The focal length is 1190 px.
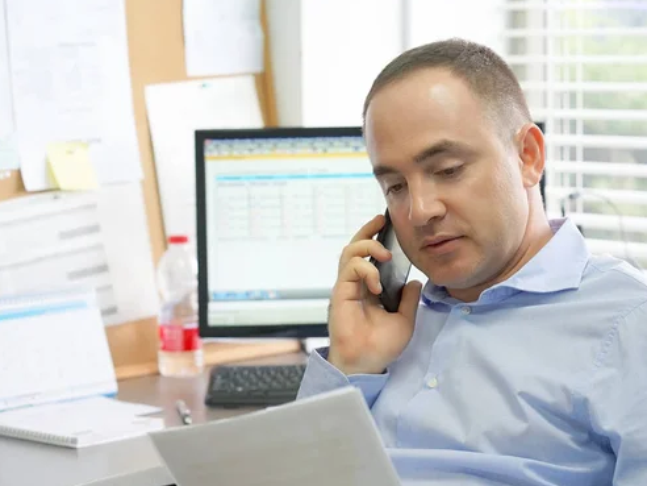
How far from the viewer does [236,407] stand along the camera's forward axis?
84.1 inches

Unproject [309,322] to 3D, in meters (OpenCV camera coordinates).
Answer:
(-0.03, 0.16, 2.35)

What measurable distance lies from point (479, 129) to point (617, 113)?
3.45 ft

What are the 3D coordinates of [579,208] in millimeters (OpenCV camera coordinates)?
(569, -76, 2645)

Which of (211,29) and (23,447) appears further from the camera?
(211,29)

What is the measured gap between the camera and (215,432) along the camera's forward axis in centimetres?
129

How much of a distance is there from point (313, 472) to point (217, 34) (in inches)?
59.4

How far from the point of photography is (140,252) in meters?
2.46

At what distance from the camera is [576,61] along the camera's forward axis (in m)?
2.55

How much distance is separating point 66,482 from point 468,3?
1.54 metres

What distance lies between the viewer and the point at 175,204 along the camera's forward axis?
8.31ft

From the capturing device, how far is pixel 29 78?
7.60ft

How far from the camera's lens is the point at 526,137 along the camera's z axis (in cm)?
160

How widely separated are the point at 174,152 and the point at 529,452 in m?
1.28

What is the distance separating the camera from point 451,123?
5.02 ft

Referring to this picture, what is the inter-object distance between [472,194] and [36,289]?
110 cm

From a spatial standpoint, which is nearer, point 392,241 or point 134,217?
point 392,241

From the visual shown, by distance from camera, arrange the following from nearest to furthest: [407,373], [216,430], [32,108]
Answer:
1. [216,430]
2. [407,373]
3. [32,108]

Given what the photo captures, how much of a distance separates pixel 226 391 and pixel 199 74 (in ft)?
2.55

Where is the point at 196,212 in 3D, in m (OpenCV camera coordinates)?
(-0.25, -0.06, 2.33)

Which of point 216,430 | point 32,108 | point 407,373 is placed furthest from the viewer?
point 32,108

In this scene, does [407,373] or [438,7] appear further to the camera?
[438,7]

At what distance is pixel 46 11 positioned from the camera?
2.34 meters
